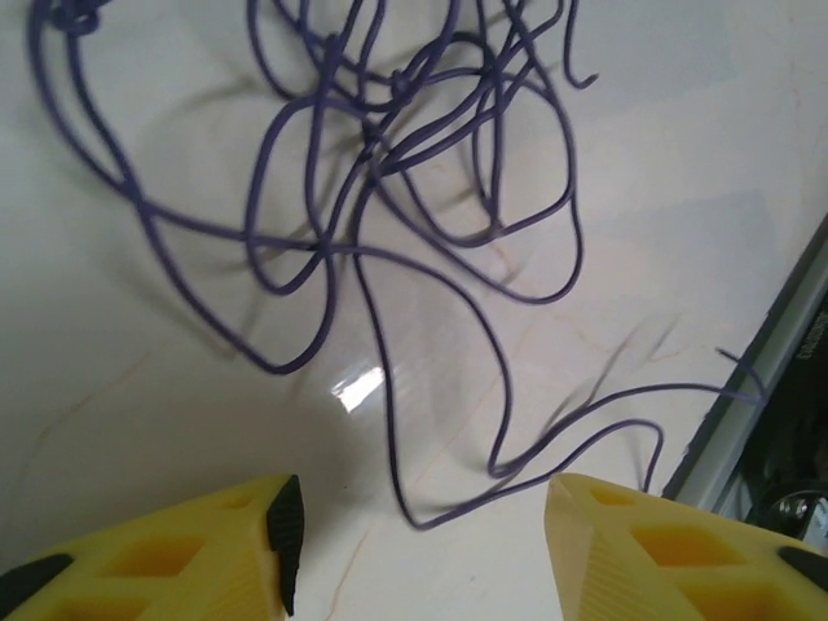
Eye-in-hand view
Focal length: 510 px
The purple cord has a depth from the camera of 12.6cm.
